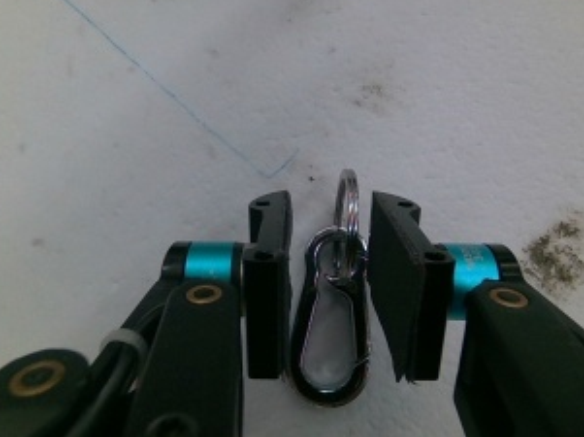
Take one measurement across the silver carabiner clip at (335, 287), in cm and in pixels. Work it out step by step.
Actual size: about 1.5 cm
Edge pixels: (303, 287), (363, 287)
Apparent size = 363 - 303 = 60 px
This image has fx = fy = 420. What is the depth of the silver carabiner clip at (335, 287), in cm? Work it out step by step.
Depth = focal length * actual size / apparent size = 420 * 1.5 / 60 = 10.5 cm
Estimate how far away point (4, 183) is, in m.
0.130
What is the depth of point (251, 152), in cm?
13.1
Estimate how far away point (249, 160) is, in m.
0.130
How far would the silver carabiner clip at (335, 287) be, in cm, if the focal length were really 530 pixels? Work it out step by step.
Depth = focal length * actual size / apparent size = 530 * 1.5 / 60 = 13.2 cm
